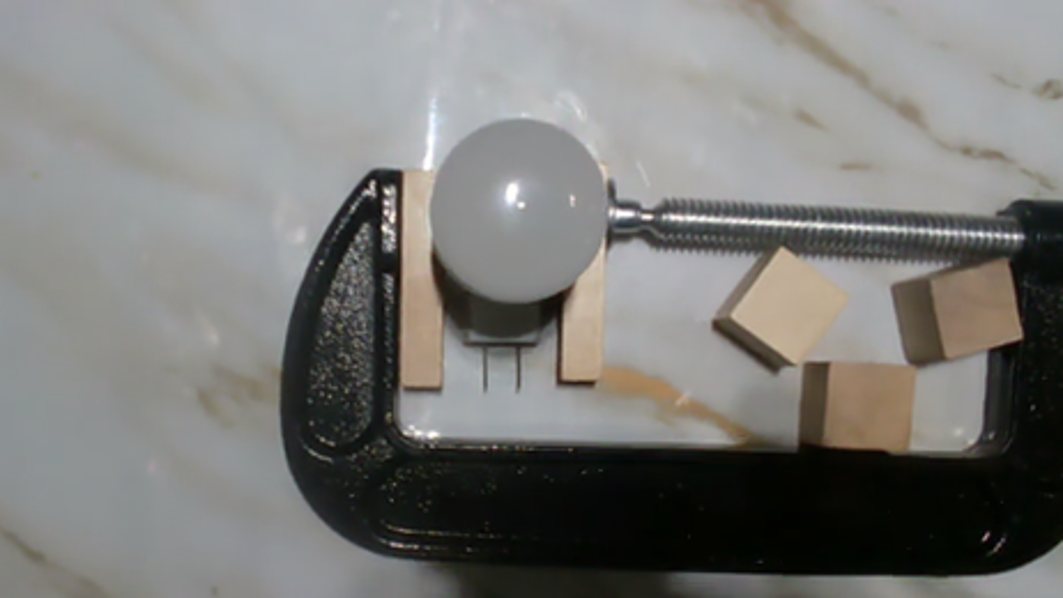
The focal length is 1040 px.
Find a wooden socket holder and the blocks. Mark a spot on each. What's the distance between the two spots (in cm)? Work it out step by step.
Wooden socket holder: pixel (415, 286), depth ≈ 36.1 cm
Blocks: pixel (859, 408), depth ≈ 36.0 cm
Gap across the image ≈ 15.9 cm
Depth gap = 36.1 - 36.0 = 0.1 cm
Straight-line distance = sqrt(gap across the image^2 + depth gap^2) = sqrt(15.9^2 + 0.1^2) = 15.9 cm
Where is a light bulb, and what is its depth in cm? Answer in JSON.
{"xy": [518, 208], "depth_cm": 27.5}
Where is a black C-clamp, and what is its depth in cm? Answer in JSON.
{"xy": [682, 502], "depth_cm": 37.7}
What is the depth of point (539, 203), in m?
0.276
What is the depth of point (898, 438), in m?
0.361
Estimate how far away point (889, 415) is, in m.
0.360
